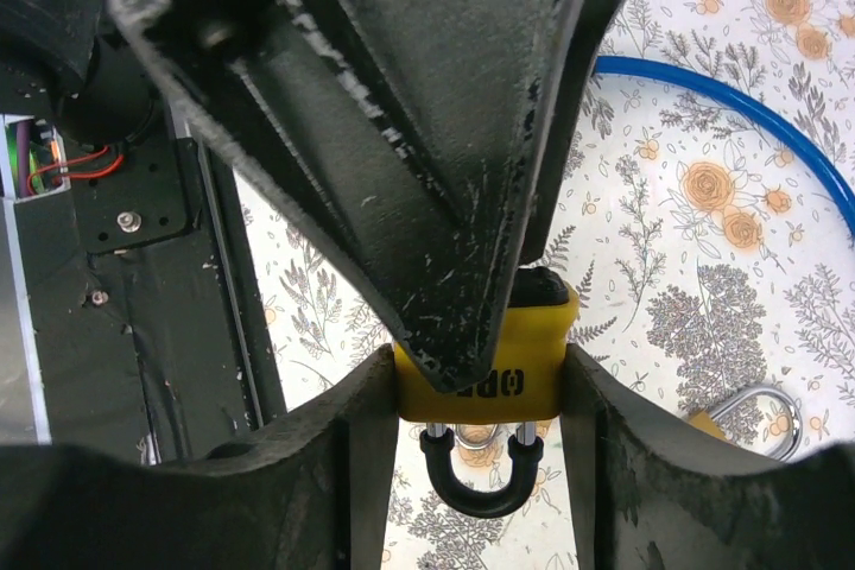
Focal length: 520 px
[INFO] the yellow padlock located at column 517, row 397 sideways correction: 10 mm right
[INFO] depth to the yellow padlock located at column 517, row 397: 131 mm
